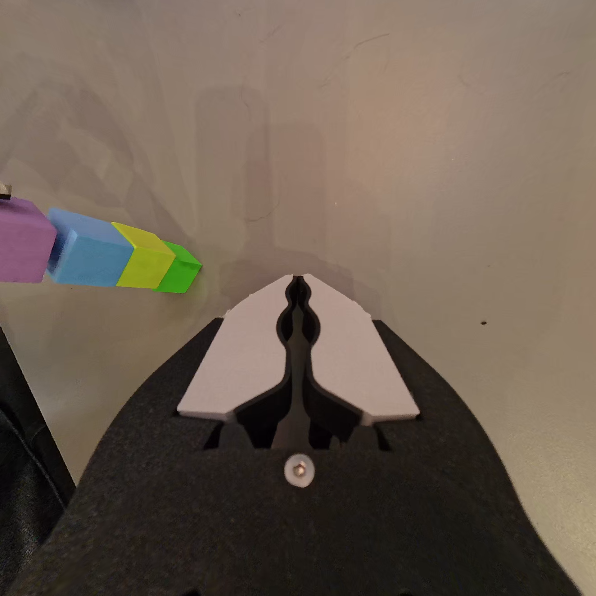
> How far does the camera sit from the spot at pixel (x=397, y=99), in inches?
5.1 in
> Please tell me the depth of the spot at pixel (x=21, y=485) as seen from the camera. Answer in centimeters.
25.8 cm
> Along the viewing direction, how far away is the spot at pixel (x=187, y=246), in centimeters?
18.2 cm
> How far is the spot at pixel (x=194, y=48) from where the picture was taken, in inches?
7.3 in
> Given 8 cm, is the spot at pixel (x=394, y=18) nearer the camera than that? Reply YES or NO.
NO
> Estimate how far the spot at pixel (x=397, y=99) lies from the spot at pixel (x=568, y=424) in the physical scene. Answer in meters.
0.167 m
